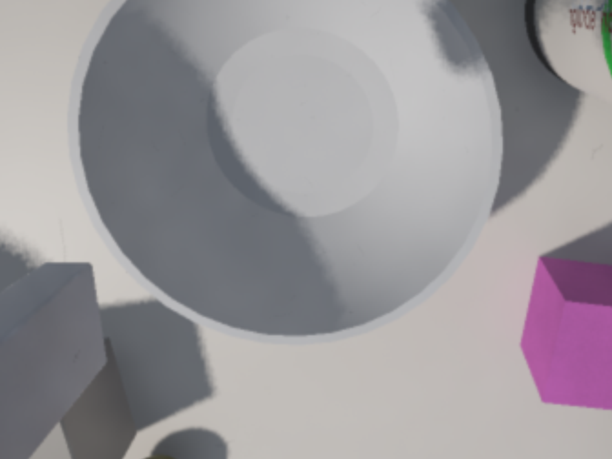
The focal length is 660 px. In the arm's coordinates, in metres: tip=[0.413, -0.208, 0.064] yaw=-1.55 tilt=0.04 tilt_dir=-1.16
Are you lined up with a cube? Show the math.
Cube: pixel (596, 336)
Going straight down, the gripper lands at: (393, 158)
Gap right in the image ≈ 0.063 m
Gap up in the image ≈ -0.050 m
Image right, in the arm's axes = (cos(yaw), sin(yaw)) = (cos(-1.55), sin(-1.55)) = (0.021, -1.000)
Image up, in the arm's axes = (-sin(yaw), cos(yaw)) = (1.000, 0.021)
Move = gap right × image right + gap up × image up = 0.063 × (0.021, -1.000) + (-0.050) × (1.000, 0.021) = (-0.049, -0.064) m
Target = tip + move = (0.413, -0.208) + (-0.049, -0.064) = (0.364, -0.272) m
Distance to move = √((-0.049)² + (-0.064)²) = 0.081 m
Lined up (within 0.02 m)? 0.081 ≥ 0.02, so no
